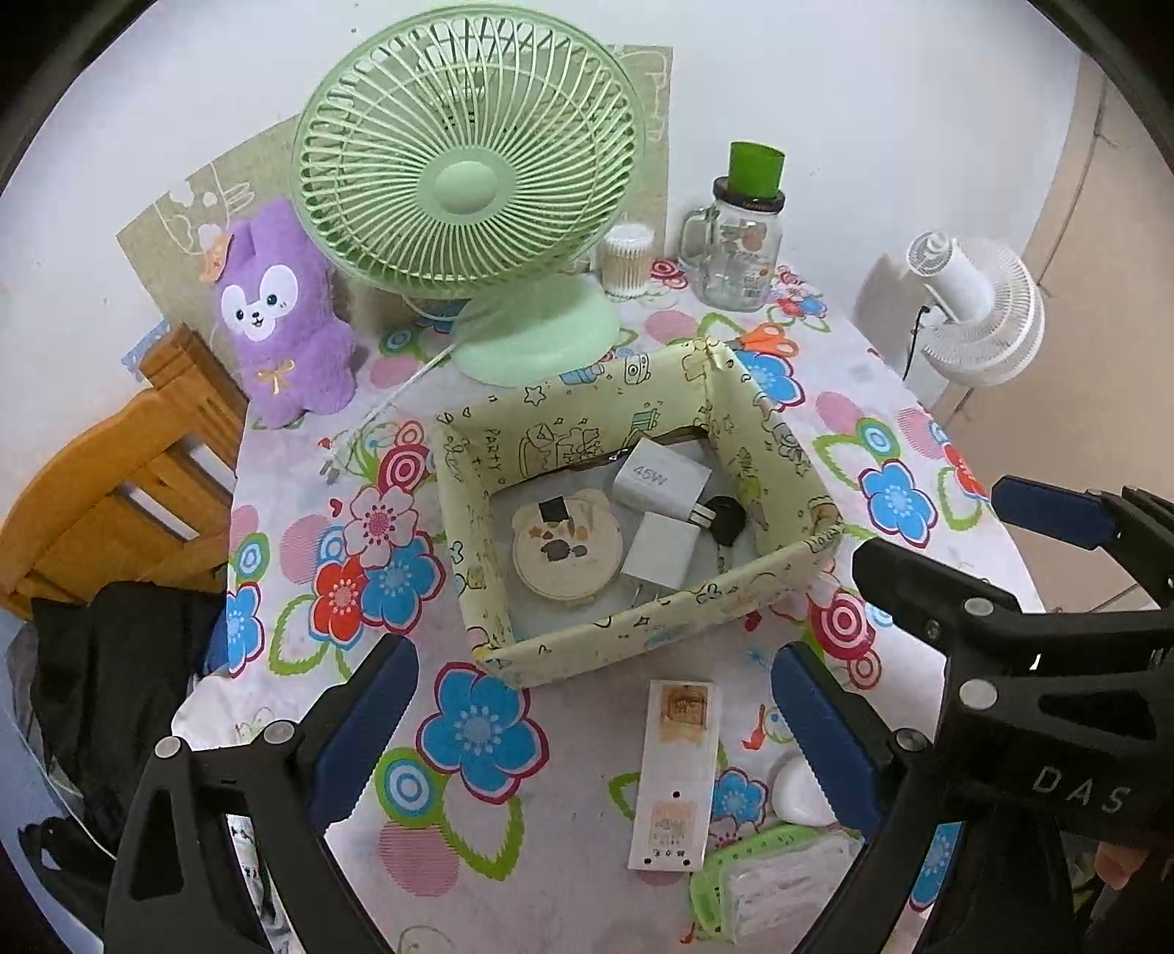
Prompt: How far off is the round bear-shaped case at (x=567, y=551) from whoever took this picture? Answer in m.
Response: 0.297 m

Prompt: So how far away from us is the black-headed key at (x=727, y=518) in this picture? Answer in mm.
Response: 312 mm

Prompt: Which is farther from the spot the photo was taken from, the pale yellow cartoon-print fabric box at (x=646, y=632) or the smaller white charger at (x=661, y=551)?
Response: The smaller white charger

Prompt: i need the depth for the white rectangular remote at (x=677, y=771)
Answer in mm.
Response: 226 mm

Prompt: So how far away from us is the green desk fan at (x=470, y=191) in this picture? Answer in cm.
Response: 19.4 cm

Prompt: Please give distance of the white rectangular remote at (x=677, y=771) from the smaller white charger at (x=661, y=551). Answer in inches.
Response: 5.4 in

